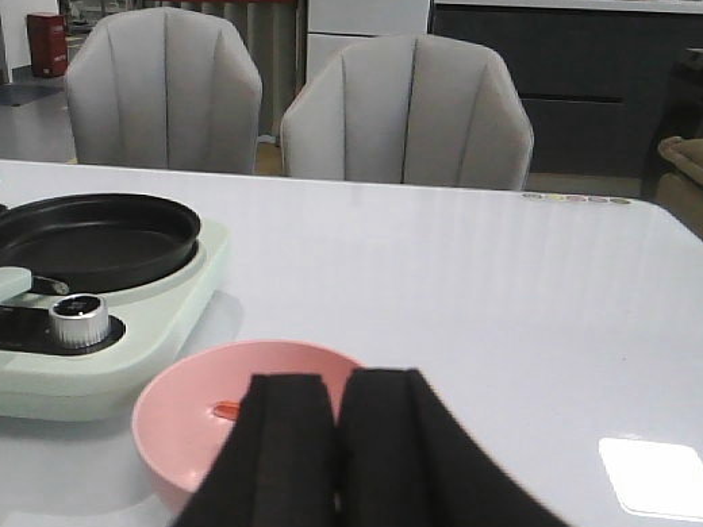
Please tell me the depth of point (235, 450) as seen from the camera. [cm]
8.8 cm
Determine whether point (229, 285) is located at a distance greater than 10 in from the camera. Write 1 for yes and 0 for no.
1
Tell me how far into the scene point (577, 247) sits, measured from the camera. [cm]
72.9 cm
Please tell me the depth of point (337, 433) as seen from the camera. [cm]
9.7 cm
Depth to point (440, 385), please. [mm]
473 mm
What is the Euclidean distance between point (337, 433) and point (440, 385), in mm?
387 mm
